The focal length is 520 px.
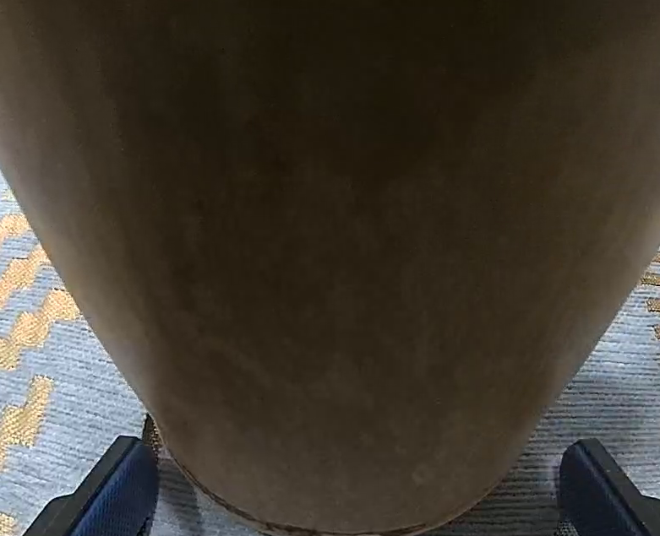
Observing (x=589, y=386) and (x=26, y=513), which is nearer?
(x=26, y=513)

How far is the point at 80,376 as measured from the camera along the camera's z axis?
0.124m

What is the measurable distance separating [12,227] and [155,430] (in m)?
0.100

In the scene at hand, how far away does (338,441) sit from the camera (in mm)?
65

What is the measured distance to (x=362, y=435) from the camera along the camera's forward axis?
0.209ft

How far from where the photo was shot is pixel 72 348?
130 mm

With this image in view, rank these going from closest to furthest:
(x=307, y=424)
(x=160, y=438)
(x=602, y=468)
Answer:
(x=307, y=424) → (x=602, y=468) → (x=160, y=438)

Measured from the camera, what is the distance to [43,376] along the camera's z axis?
12.4cm

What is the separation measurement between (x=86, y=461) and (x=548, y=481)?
110 millimetres

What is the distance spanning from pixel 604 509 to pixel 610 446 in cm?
3.6

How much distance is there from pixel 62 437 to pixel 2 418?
0.021 meters

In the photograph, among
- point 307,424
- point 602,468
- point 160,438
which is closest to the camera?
point 307,424

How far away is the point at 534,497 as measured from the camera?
104mm

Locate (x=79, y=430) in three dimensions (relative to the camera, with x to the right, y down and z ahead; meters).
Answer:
(-0.062, 0.039, 0.114)

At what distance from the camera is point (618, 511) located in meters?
0.075

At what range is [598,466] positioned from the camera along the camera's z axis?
3.42 inches

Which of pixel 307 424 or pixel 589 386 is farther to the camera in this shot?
pixel 589 386

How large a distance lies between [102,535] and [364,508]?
0.161ft

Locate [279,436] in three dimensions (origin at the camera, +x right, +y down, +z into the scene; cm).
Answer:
(-0.7, 2.2, 6.6)

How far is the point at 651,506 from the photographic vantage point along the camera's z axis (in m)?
0.072

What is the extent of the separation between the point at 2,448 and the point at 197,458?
68 millimetres

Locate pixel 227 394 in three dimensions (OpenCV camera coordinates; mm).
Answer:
(-13, 15, 62)

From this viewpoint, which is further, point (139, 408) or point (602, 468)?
point (139, 408)
